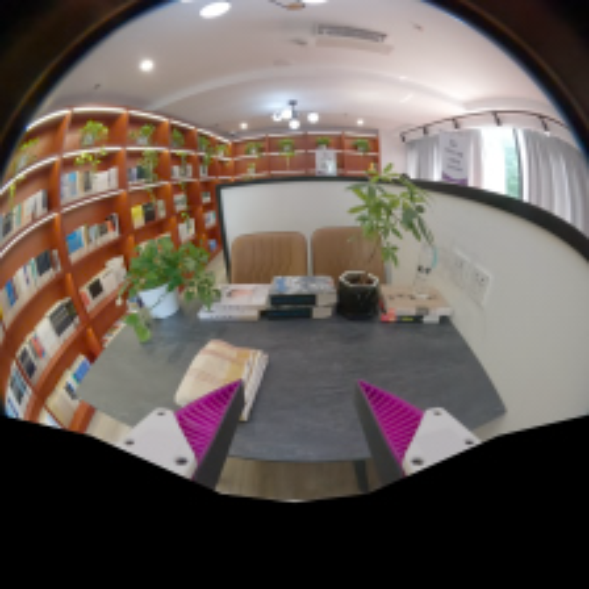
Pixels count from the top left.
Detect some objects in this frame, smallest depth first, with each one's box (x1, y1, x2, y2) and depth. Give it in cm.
stacked book: [174, 339, 268, 421], 49.9 cm
hanging banner: [439, 131, 471, 187], 53.8 cm
potted plant: [118, 239, 221, 329], 65.2 cm
black plant pot: [337, 271, 379, 321], 67.2 cm
stacked book: [381, 284, 452, 323], 67.8 cm
stacked book: [263, 276, 337, 318], 69.9 cm
white plant pot: [139, 284, 179, 318], 72.8 cm
stacked book: [197, 284, 271, 321], 74.7 cm
brown chair: [231, 231, 308, 284], 120.5 cm
brown chair: [310, 226, 387, 284], 124.3 cm
potted plant: [129, 124, 155, 145], 151.9 cm
ceiling chandelier: [273, 100, 318, 129], 212.2 cm
potted plant: [171, 129, 184, 147], 212.4 cm
potted plant: [352, 139, 371, 155], 396.2 cm
potted plant: [316, 137, 331, 150], 407.2 cm

